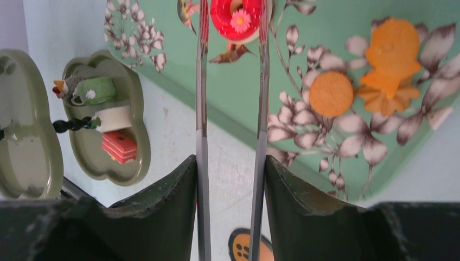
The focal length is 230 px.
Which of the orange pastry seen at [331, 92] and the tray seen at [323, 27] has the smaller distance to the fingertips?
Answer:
The orange pastry.
